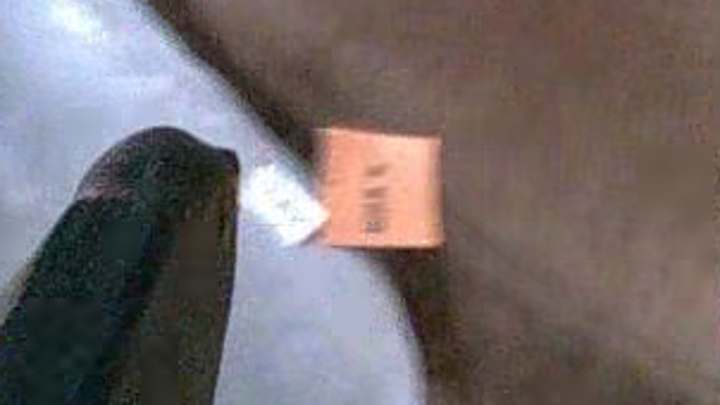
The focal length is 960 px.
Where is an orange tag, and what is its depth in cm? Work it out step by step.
Position in the image: (377, 187)
Edges: (320, 188), (439, 188)
Size in pixels = 439 - 320 = 119 px
Physical size ≈ 4.3 cm
Distance from the camera = focal length × physical size / size in pixels = 960 × 4.3 / 119 = 34.7 cm
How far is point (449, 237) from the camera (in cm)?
34.3
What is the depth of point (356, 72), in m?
0.37
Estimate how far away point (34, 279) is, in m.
0.07
